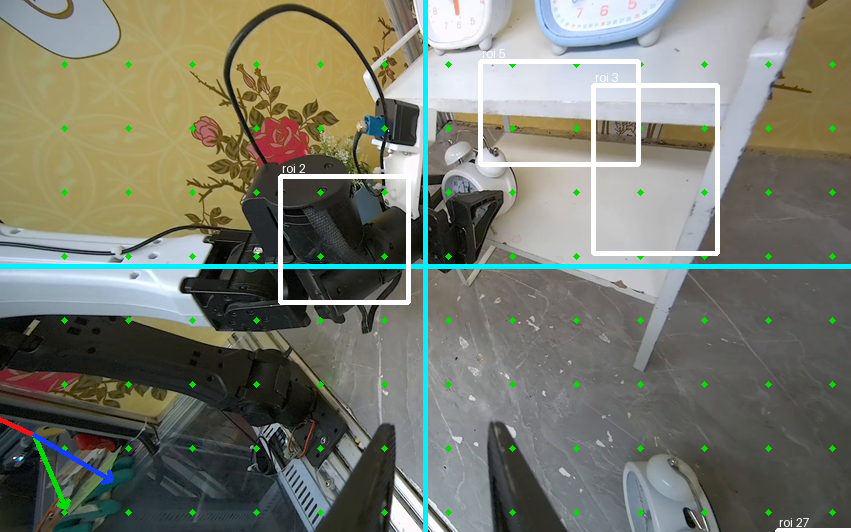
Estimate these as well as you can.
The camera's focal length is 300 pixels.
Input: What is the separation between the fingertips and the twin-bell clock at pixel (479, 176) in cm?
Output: 28 centimeters
